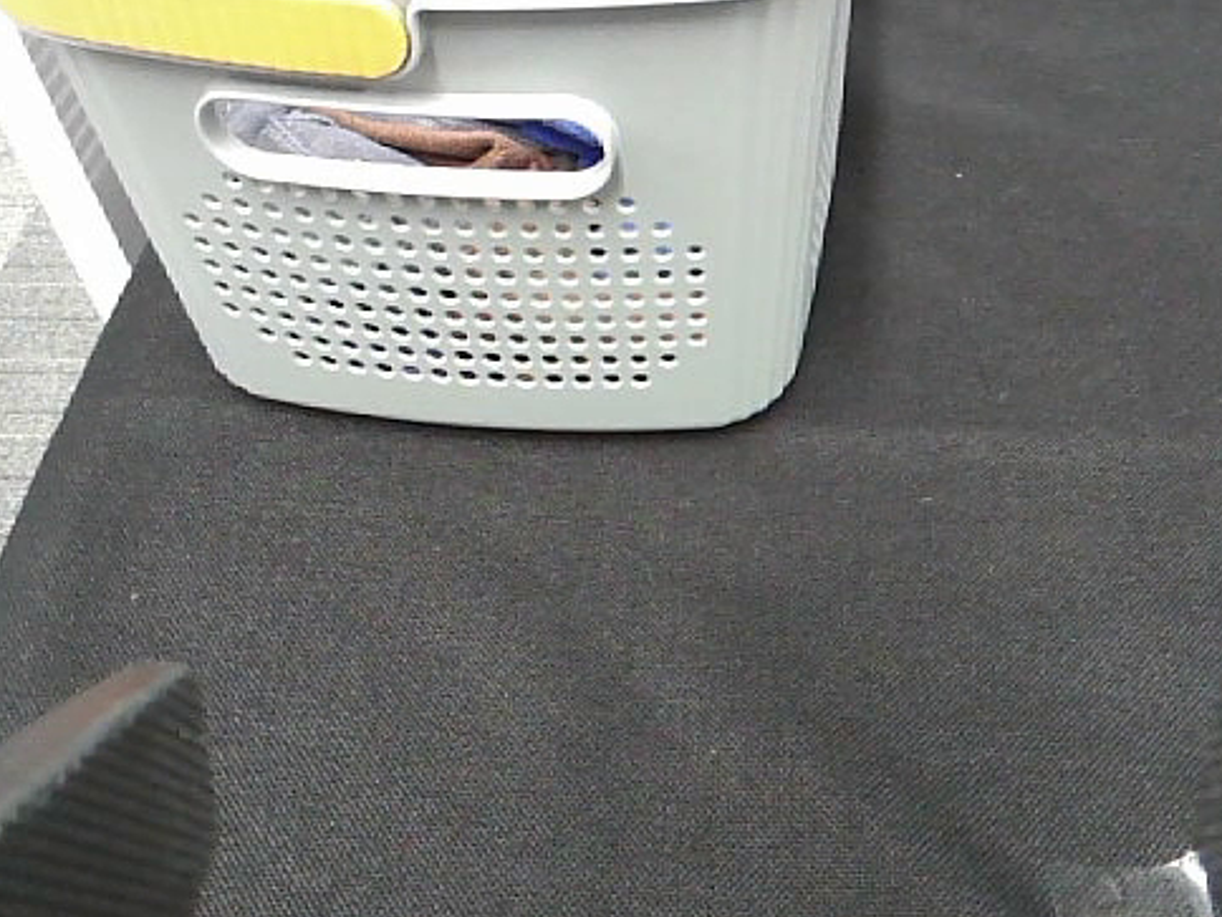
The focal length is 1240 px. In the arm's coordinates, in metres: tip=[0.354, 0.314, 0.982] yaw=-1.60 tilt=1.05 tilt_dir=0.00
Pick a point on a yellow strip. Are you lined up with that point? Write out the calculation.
Yellow strip: at (200, 13)
Going straight down, the gripper lands: below the picture
Error right in the picture ~ -0.135 m
Error up in the picture ~ 0.239 m
Picture right, in the arm's axes = (cos(yaw), sin(yaw)) = (cos(-1.60), sin(-1.60)) = (-0.029, -1.000)
Picture up, in the arm's axes = (-sin(yaw), cos(yaw)) = (1.000, -0.029)
Move = error right * picture right + error up * picture up = -0.135 * (-0.029, -1.000) + 0.239 * (1.000, -0.029) = (0.243, 0.128) m
New position = tip + move = (0.354, 0.314) + (0.243, 0.128) = (0.597, 0.442) m
Length of the move = sqrt(0.243**2 + 0.128**2) = 0.275 m
Lined up (within 0.02 m)? 0.275 >= 0.02, so no
